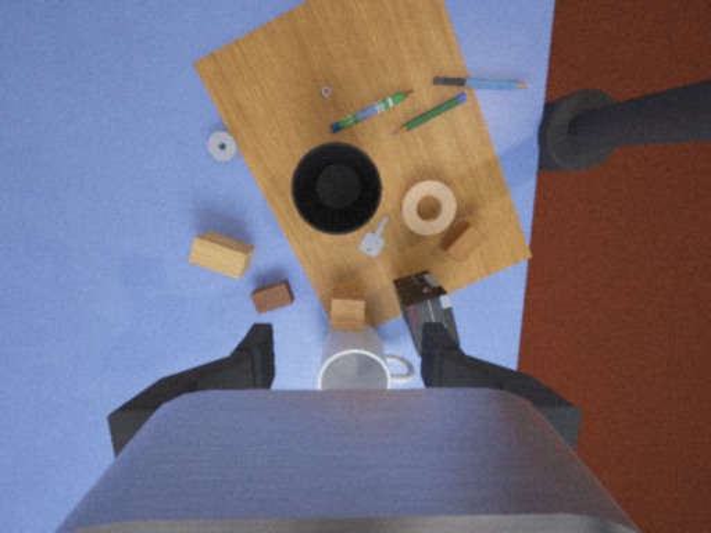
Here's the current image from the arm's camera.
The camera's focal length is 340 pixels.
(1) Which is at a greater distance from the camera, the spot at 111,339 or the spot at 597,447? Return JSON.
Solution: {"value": "spot at 597,447"}
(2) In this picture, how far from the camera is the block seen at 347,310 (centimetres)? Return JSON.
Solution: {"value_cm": 41.9}
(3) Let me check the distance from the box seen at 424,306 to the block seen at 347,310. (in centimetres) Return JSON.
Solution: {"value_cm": 10.1}
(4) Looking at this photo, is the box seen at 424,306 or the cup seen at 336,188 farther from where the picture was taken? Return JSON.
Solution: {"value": "cup"}
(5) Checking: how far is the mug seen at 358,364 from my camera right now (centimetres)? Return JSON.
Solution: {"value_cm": 48.0}
